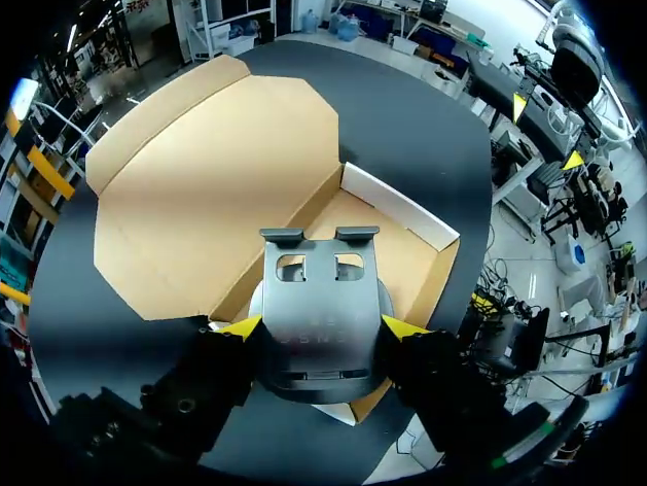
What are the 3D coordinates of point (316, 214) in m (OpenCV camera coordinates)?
(-0.007, -0.028, 0.217)

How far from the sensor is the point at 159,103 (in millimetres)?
116

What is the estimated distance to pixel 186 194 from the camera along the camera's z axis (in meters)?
0.133

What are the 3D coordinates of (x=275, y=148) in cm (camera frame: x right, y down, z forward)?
(-4.1, -7.9, 16.8)

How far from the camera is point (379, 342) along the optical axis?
9.0 cm

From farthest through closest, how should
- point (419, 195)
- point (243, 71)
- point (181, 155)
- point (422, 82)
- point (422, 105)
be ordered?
1. point (422, 82)
2. point (422, 105)
3. point (419, 195)
4. point (243, 71)
5. point (181, 155)

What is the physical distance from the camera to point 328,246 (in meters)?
0.101

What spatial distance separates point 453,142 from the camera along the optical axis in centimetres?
30.5

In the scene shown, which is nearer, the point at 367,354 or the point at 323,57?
the point at 367,354

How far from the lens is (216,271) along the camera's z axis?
146mm

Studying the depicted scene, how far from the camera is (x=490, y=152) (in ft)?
1.045

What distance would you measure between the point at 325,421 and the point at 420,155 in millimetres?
347

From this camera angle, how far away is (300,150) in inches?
7.11

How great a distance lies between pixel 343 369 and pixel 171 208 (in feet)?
0.489

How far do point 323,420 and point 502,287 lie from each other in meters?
1.395

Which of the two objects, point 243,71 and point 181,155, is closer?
point 181,155

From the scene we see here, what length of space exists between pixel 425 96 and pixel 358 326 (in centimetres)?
50.0

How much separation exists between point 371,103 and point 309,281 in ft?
1.166

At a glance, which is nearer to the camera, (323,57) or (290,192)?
(290,192)

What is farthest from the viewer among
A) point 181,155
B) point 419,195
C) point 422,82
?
point 422,82

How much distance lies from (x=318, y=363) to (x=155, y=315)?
0.406ft

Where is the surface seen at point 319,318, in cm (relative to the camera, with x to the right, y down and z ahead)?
(-0.2, 3.2, 8.8)

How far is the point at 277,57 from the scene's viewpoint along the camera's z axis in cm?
38.6
